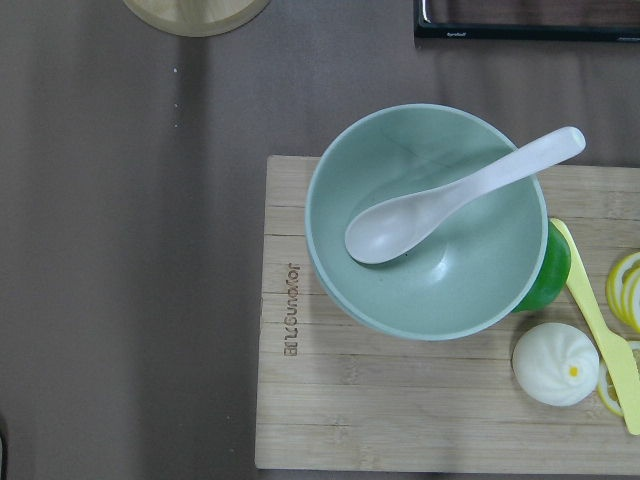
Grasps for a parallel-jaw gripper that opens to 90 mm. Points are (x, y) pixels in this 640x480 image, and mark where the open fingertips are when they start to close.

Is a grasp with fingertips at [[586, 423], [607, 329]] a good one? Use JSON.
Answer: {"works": false, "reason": "slips"}

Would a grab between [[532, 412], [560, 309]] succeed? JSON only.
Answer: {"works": true}

